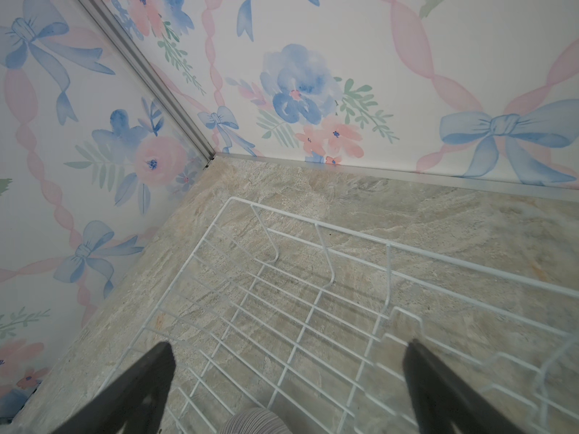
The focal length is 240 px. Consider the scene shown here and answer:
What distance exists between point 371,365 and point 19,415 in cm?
67.6

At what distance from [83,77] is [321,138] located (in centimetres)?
51.2

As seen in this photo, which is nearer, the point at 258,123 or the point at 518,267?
the point at 518,267

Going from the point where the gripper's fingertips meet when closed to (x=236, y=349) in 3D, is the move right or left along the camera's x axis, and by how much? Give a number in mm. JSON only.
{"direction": "left", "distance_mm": 80}

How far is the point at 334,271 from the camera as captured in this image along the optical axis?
1.167 ft

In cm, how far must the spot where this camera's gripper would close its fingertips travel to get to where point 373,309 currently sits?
26.4

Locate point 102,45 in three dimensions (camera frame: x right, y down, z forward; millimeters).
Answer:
(-405, -350, 526)

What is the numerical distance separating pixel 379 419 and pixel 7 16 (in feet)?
2.63

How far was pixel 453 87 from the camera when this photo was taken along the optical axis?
30.8 centimetres

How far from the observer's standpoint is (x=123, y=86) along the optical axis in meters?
0.57

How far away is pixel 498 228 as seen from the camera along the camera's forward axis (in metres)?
0.32

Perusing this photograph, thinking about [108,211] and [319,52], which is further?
[108,211]

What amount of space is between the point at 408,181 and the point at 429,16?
21.1 centimetres

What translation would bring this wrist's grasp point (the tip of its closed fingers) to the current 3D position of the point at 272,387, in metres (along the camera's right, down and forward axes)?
(-0.021, 0.160, 0.226)

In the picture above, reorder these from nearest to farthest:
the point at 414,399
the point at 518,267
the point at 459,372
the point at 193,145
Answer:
1. the point at 414,399
2. the point at 459,372
3. the point at 518,267
4. the point at 193,145

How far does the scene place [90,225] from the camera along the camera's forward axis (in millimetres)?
568

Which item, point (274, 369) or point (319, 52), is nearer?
point (274, 369)

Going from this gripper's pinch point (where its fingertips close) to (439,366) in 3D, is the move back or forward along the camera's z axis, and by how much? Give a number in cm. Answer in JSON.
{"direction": "back", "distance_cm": 1.9}

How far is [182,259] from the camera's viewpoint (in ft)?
1.72

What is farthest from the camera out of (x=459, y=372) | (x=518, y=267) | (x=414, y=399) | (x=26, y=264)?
(x=26, y=264)

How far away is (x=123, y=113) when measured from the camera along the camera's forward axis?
1.897ft

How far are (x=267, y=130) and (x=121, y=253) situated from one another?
47.8 cm

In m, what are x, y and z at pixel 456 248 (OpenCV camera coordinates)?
(0.222, 0.039, 0.325)

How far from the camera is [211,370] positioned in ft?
1.19

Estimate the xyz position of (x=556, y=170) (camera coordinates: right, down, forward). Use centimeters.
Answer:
(35.0, -5.8, 32.1)

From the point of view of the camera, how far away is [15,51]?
1.410 feet

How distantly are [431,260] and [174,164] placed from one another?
672mm
